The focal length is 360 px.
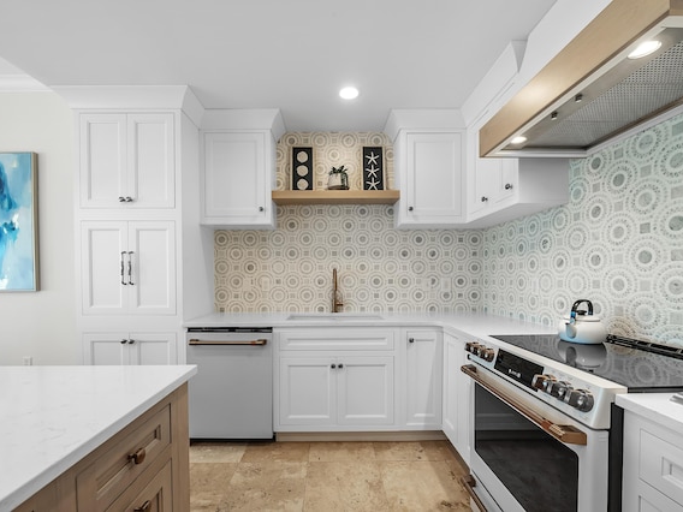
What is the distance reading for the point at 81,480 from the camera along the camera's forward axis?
2.36ft

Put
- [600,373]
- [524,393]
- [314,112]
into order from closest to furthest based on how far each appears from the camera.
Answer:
[600,373] < [524,393] < [314,112]

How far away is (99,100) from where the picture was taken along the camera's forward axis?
2.39 meters

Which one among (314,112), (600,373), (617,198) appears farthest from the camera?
(314,112)

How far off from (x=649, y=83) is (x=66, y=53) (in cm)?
274

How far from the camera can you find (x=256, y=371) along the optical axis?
2.51m

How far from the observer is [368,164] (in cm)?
314

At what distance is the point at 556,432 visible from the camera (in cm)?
114

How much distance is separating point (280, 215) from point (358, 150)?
90cm

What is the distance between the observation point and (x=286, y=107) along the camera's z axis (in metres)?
2.70

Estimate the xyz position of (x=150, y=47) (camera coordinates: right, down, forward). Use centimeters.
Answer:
(-105, -115, 195)

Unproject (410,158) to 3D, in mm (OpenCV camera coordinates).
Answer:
(531, -757, 2809)

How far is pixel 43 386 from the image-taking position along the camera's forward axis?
1031 millimetres

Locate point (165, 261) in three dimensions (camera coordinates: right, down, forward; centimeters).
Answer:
(-122, 4, 245)

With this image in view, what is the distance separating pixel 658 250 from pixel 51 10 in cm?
292

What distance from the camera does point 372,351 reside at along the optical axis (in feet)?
8.46

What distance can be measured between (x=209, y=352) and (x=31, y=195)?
1.88 metres

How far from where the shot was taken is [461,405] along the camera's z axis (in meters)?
2.24

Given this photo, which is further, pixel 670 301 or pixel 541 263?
pixel 541 263

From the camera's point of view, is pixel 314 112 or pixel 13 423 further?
pixel 314 112

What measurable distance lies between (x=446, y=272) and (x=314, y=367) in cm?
142

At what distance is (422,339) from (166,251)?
6.23ft

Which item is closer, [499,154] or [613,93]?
[613,93]
